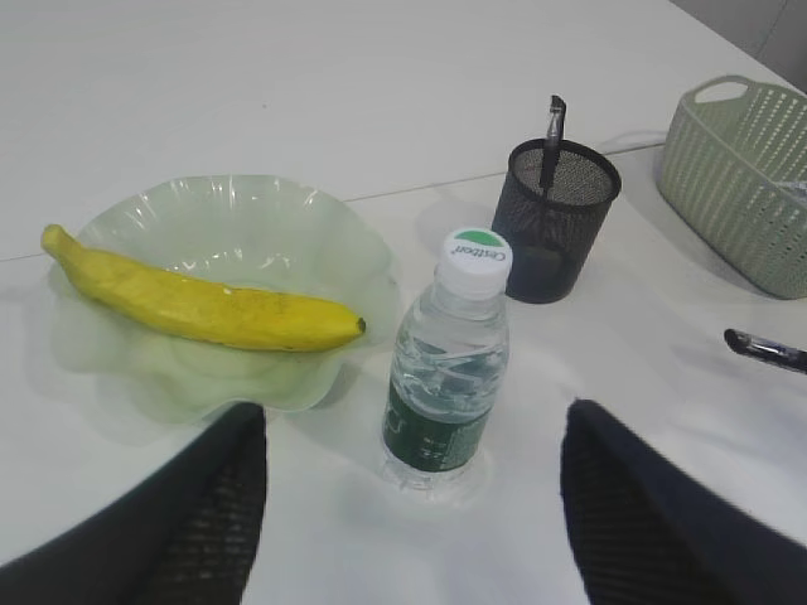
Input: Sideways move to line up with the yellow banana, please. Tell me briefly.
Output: 13.9 centimetres left, more or less.
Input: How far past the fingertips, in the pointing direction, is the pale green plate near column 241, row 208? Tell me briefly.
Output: 37.3 centimetres ahead.
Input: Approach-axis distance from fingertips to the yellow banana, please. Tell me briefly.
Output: I'd say 28.0 centimetres.
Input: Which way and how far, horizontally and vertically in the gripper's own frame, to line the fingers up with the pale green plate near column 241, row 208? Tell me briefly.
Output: You'd move 13.3 centimetres left and 4.8 centimetres down.
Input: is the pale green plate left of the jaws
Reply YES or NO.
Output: YES.
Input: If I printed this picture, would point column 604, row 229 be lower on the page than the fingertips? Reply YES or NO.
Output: NO.
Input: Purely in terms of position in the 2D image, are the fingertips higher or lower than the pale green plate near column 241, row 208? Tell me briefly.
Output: The fingertips are lower in the 2D image.
